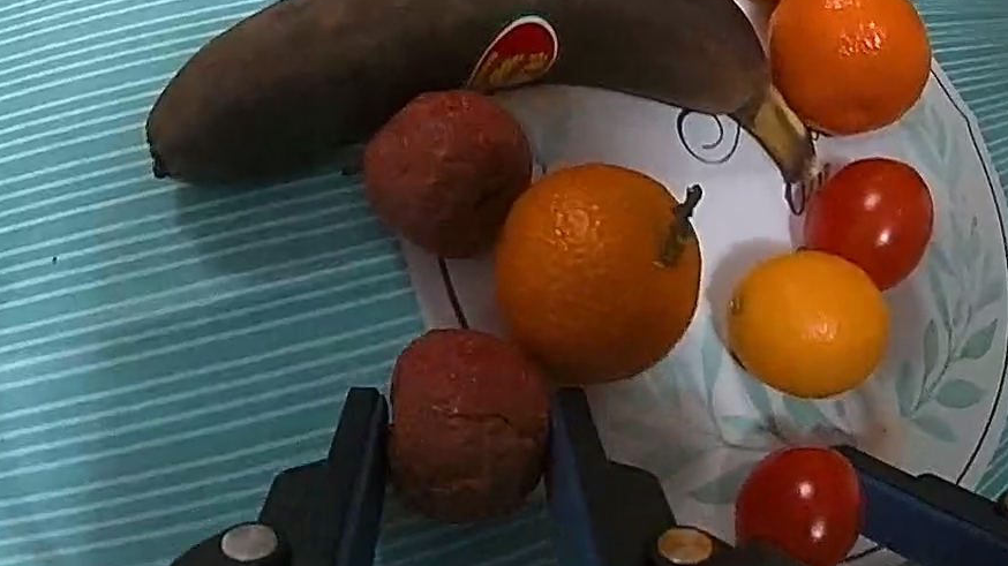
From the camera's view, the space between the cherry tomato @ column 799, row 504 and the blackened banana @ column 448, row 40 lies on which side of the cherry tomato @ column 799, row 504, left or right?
left
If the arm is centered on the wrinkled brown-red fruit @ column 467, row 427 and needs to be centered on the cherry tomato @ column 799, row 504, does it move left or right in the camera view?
right
